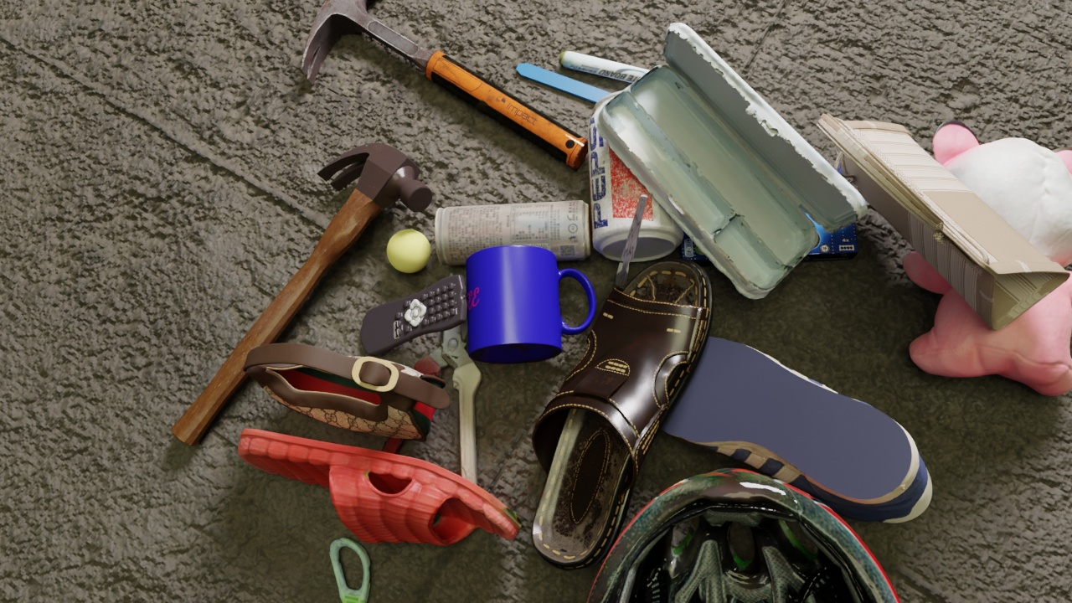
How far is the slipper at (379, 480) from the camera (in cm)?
61.9
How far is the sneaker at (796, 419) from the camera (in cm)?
61.6
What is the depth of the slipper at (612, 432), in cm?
61.3
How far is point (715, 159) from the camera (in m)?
0.541
